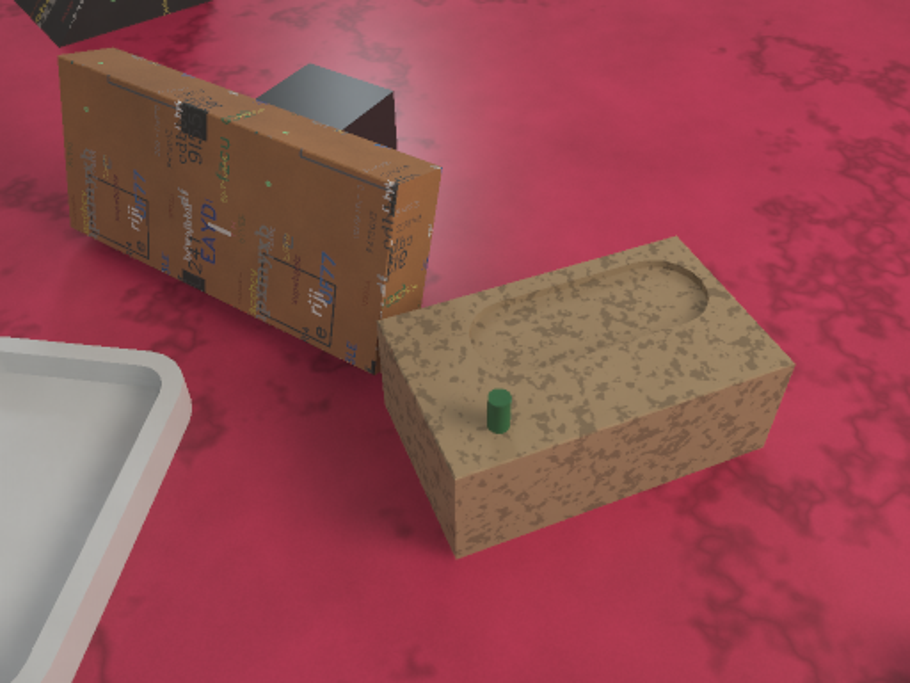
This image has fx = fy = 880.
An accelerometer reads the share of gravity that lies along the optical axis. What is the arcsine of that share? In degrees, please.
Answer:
46
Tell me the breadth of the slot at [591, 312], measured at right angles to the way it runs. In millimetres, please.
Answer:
32
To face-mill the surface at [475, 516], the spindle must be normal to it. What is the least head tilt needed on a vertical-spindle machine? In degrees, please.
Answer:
90
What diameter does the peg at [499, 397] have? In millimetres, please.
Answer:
7
